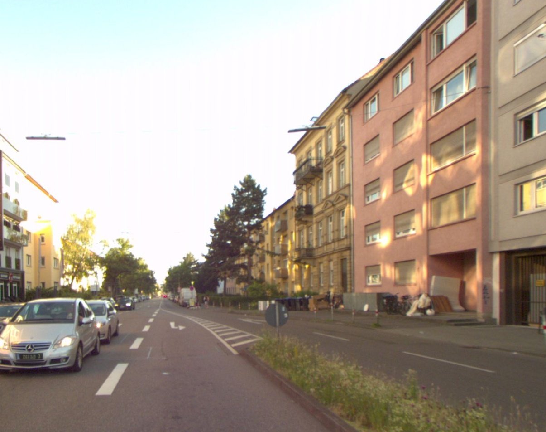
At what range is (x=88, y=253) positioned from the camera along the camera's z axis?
50.6 m

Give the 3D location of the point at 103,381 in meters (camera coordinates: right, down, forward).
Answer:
(-3.28, 3.18, 7.18)

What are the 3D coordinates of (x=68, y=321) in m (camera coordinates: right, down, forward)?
(-4.45, 2.20, 8.06)

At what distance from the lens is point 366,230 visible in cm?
3215

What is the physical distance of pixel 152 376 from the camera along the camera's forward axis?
7739 millimetres

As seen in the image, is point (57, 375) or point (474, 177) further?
point (474, 177)

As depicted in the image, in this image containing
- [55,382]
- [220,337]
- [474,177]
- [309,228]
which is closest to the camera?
[55,382]

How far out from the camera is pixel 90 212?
2078 inches

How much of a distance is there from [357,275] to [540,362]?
21.0 m

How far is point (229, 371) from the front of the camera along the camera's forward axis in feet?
28.3

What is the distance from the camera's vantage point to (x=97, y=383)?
7.00 meters

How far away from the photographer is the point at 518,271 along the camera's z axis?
66.0 ft

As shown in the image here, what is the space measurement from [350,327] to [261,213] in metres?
30.4

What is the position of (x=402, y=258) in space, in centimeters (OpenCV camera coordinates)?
(735, 274, 2754)

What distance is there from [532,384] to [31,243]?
155 ft

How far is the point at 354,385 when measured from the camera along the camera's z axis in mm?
6136

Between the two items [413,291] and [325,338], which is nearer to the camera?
[325,338]

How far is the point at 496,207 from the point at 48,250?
43.4 m

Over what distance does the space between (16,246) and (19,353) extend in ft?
125

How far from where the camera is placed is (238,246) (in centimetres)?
5043

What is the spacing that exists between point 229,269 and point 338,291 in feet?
54.9

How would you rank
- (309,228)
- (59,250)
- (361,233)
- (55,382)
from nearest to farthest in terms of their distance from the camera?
(55,382) → (361,233) → (309,228) → (59,250)

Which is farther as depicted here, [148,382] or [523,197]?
[523,197]
